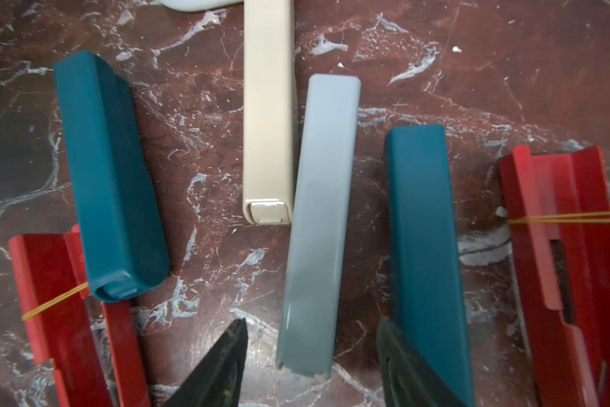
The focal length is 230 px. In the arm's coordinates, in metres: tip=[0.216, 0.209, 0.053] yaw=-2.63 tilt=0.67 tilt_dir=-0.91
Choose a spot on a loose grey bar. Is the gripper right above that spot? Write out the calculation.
Loose grey bar: pixel (318, 229)
Where the gripper would land: (315, 322)
Offset right in the image: about 0.001 m
Offset up in the image: about 0.041 m
Image right, in the arm's axes = (cos(yaw), sin(yaw)) = (cos(-2.63), sin(-2.63)) = (-0.872, -0.490)
Image up, in the arm's axes = (-sin(yaw), cos(yaw)) = (0.490, -0.872)
Move = offset right * image right + offset up * image up = 0.001 * (-0.872, -0.490) + 0.041 * (0.490, -0.872) = (0.019, -0.036) m
Goal = tip + move = (0.216, 0.209) + (0.019, -0.036) = (0.235, 0.173) m
Length of the move = sqrt(0.019^2 + (-0.036)^2) = 0.041 m
Lined up (within 0.02 m)? 0.041 >= 0.02, so no
